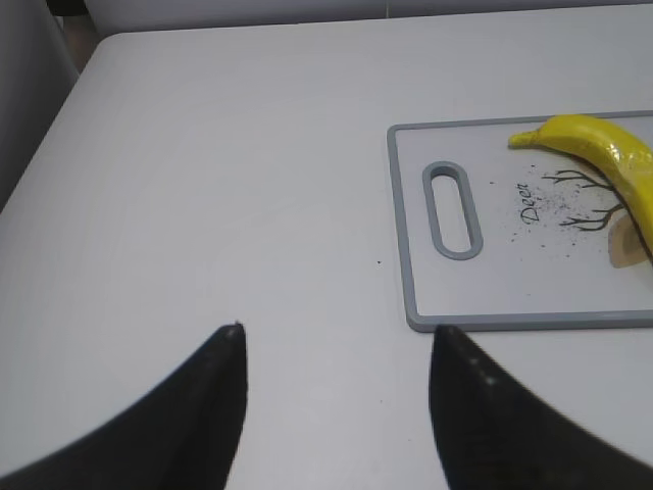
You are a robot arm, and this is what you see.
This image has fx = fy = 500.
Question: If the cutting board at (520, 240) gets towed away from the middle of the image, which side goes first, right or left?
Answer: Right.

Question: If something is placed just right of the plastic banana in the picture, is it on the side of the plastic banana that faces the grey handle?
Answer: No.

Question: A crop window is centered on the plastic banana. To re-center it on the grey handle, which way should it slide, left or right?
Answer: Left.

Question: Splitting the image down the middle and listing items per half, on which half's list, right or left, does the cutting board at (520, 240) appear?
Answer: Right.

